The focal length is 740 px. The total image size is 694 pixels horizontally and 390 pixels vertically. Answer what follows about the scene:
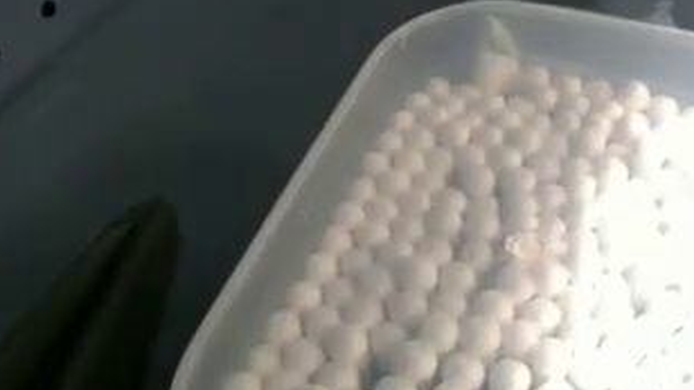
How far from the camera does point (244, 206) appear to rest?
20.1 cm

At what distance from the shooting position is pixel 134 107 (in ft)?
0.77

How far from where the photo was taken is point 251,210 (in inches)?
7.86

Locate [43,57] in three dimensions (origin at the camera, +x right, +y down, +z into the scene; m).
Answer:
(-0.095, -0.043, 0.246)

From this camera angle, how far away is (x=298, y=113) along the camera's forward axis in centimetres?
22.1

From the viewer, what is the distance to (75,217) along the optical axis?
20.5 cm

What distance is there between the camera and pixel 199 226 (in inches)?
7.81

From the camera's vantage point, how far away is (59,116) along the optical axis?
236mm

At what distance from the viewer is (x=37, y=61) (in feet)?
0.80

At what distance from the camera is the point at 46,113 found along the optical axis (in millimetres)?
237
